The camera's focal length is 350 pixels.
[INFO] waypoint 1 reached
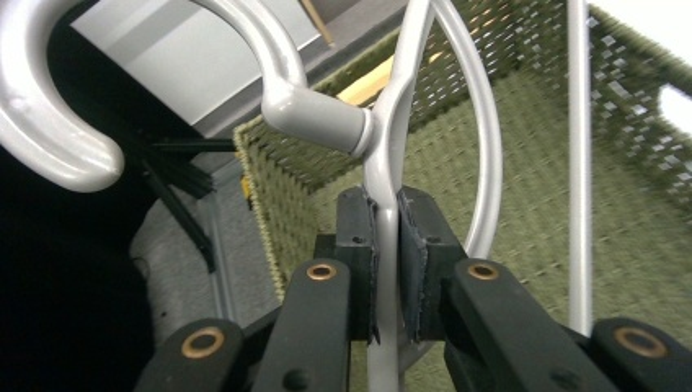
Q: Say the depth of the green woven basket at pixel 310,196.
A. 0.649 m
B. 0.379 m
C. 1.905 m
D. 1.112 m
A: B. 0.379 m
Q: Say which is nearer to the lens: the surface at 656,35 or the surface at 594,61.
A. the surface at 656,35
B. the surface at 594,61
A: B. the surface at 594,61
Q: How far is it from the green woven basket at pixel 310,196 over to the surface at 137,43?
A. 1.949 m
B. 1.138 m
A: B. 1.138 m
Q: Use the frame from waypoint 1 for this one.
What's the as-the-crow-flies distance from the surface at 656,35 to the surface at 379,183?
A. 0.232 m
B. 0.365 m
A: B. 0.365 m
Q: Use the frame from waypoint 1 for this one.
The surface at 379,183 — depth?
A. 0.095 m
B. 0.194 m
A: A. 0.095 m
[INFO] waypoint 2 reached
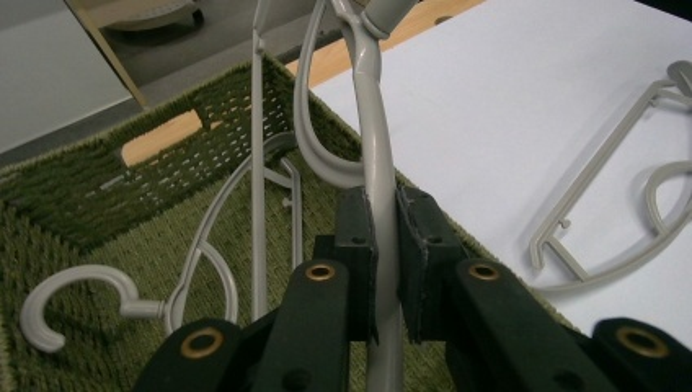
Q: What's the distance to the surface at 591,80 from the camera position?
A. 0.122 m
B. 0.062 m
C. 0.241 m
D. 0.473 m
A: D. 0.473 m
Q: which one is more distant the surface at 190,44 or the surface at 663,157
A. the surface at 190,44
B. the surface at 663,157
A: A. the surface at 190,44
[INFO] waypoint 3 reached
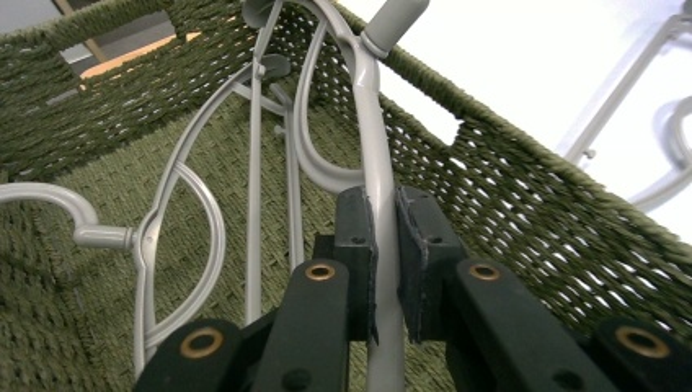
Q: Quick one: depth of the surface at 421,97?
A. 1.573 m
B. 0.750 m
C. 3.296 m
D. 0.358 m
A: D. 0.358 m
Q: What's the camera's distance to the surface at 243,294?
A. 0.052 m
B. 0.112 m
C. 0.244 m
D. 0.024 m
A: C. 0.244 m
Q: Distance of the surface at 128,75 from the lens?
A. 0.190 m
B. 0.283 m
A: B. 0.283 m
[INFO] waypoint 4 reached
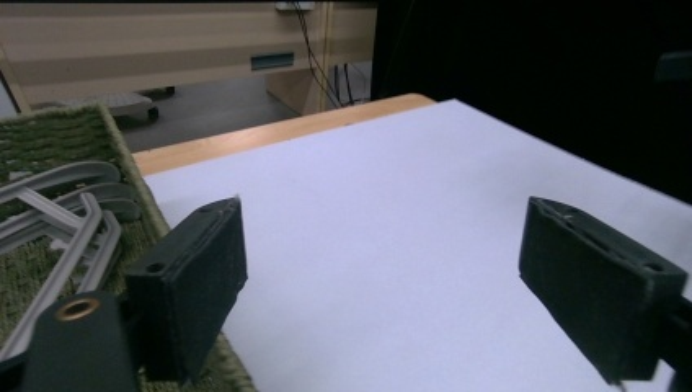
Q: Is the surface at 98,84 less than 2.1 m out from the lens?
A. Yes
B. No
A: A. Yes
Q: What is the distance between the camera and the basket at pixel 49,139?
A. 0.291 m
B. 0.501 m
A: A. 0.291 m
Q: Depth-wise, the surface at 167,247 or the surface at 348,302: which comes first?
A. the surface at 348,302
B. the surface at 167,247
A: B. the surface at 167,247
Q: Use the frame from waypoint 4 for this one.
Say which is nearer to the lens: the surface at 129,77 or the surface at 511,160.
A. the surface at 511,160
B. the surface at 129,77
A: A. the surface at 511,160
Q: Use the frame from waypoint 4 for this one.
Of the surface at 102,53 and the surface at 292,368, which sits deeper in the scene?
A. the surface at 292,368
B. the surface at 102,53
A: B. the surface at 102,53
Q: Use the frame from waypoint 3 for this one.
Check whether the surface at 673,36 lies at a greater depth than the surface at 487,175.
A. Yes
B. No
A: A. Yes
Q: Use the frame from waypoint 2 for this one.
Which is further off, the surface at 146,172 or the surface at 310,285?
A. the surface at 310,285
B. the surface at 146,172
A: B. the surface at 146,172
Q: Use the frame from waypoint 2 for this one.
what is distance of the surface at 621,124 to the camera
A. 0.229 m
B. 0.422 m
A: B. 0.422 m
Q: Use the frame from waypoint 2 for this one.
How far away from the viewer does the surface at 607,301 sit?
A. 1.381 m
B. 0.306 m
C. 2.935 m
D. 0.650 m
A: B. 0.306 m
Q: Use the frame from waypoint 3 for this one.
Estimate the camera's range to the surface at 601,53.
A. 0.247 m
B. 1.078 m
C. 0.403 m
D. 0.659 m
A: C. 0.403 m
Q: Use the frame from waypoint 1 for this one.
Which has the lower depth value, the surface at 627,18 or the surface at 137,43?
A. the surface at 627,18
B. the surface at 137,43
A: A. the surface at 627,18
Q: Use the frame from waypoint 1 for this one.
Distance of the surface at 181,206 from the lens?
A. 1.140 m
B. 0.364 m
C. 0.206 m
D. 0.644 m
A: A. 1.140 m
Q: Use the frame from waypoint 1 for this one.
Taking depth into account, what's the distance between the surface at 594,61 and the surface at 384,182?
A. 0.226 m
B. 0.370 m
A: A. 0.226 m
